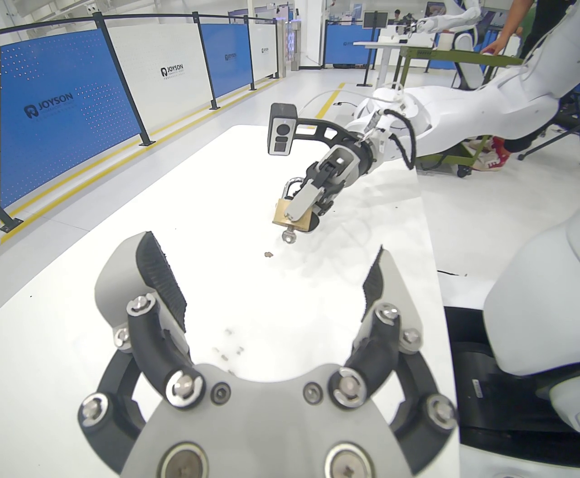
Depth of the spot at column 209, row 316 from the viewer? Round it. approx. 27 cm
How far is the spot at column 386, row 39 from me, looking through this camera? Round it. approx. 188 cm
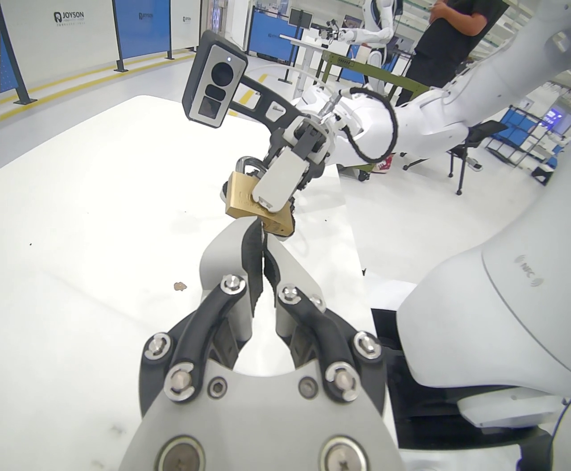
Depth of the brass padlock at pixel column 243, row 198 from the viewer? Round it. approx. 13 cm
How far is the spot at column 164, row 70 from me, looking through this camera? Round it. approx. 295 cm
